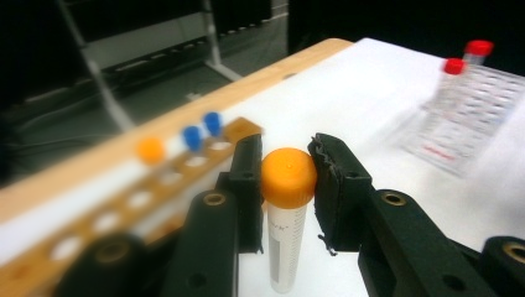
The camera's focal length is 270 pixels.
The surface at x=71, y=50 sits 1712 mm from the camera.
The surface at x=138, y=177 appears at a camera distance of 353 mm.
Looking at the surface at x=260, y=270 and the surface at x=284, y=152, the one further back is the surface at x=260, y=270.
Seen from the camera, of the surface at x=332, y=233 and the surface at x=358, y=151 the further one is the surface at x=358, y=151.
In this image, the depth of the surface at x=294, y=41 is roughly 1599 mm.
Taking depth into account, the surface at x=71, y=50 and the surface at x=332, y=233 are 2156 mm apart.
